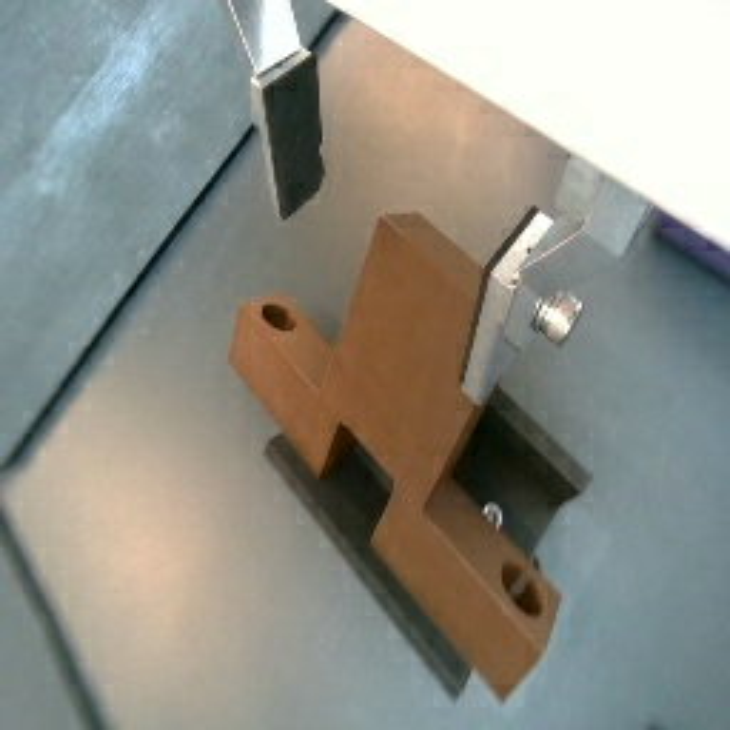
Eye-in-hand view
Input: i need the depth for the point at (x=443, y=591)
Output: 185 mm
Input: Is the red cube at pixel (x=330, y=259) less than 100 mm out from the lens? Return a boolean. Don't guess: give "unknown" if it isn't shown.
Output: unknown
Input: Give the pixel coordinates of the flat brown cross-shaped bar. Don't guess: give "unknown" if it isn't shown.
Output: (x=397, y=429)
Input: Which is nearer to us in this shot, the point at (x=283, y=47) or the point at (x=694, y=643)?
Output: the point at (x=283, y=47)
